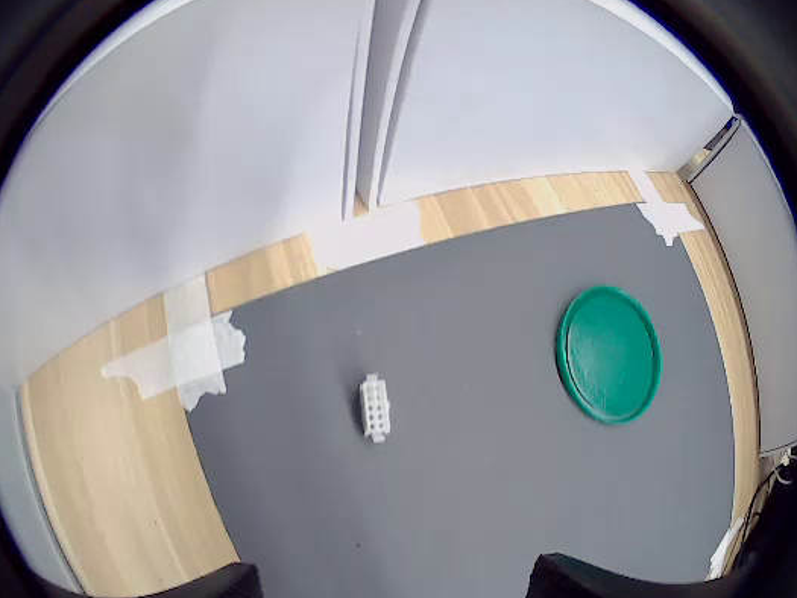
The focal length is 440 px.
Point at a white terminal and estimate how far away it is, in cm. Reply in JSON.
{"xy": [375, 404], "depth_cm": 19.6}
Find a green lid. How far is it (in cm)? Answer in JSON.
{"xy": [607, 346], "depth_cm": 23.2}
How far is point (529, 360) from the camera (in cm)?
22.8
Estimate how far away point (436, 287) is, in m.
0.233
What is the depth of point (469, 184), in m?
0.248
